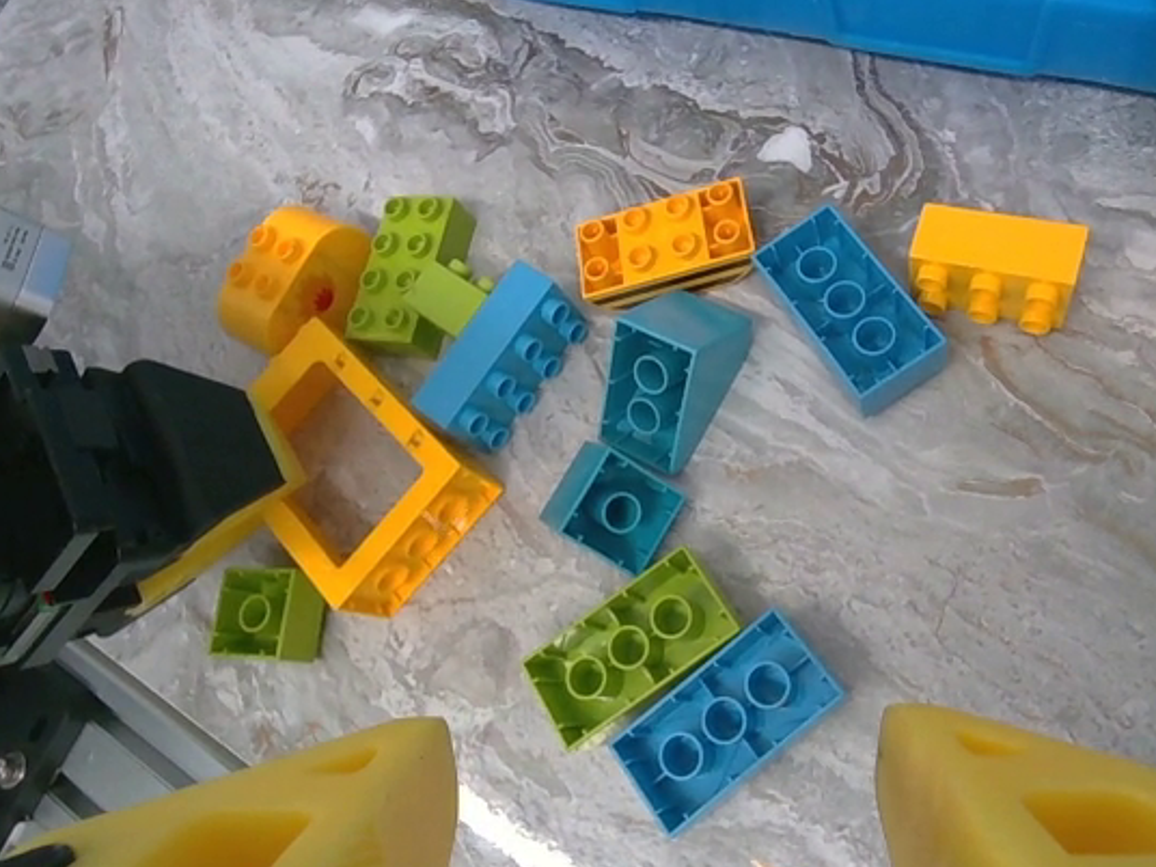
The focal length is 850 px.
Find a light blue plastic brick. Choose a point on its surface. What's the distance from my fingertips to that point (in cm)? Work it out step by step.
Where the fingertips would meet: pixel (666, 751), depth ≈ 9.3 cm
Light blue plastic brick: pixel (762, 691), depth ≈ 24.4 cm
Ahead = object depth - fingertip depth = 24.4 - 9.3 = 15.1 cm
Right of the fingertips ≈ 3.0 cm
Down from the fingertips ≈ 4.0 cm
Distance = √(ahead² + right² + down²) = √(15.1² + 3.0² + 4.0²) = 15.9 cm
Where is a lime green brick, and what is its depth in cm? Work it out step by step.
Location: (272, 609)
Edge pixels: (216, 611), (324, 617)
Apparent size = √((324 - 216)² + (617 - 611)²) = 108 px
Real size ≈ 3.8 cm
Distance = focal length · real size / apparent size = 850 · 3.8 / 108 = 29.9 cm
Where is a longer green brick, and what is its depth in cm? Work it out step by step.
Location: (656, 630)
Edge pixels: (548, 710), (714, 587)
Apparent size = √((714 - 548)² + (710 - 587)²) = 207 px
Real size ≈ 6.3 cm
Distance = focal length · real size / apparent size = 850 · 6.3 / 207 = 25.9 cm
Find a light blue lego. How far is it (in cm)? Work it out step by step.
Location: (488, 378)
Edge pixels: (448, 432), (557, 290)
Apparent size = √((557 - 448)² + (432 - 290)²) = 179 px
Real size ≈ 6.2 cm
Distance = focal length · real size / apparent size = 850 · 6.2 / 179 = 29.4 cm
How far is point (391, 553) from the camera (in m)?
0.282
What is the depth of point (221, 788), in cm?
7.3
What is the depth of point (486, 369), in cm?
28.8
